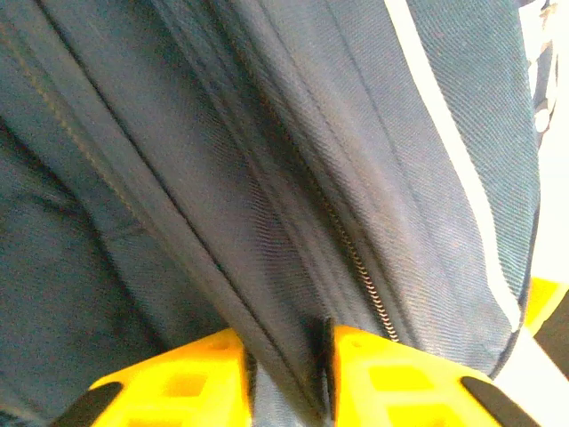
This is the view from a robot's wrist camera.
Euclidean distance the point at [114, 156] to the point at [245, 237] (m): 0.032
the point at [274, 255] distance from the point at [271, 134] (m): 0.029
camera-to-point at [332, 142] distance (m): 0.076
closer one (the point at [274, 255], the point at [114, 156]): point at [114, 156]
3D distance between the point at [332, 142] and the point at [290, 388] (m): 0.056
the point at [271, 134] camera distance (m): 0.078
